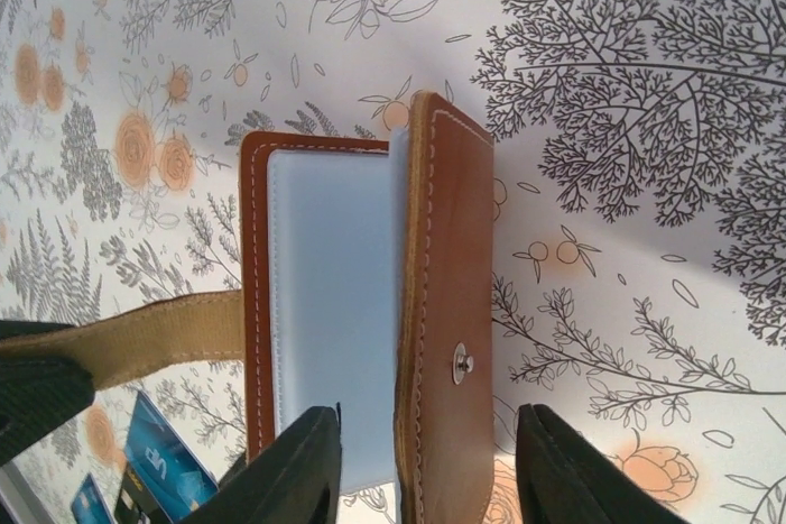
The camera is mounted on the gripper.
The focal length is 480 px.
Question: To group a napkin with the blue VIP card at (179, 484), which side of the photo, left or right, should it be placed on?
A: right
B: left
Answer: B

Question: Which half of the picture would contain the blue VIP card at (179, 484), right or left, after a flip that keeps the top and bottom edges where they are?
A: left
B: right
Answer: B

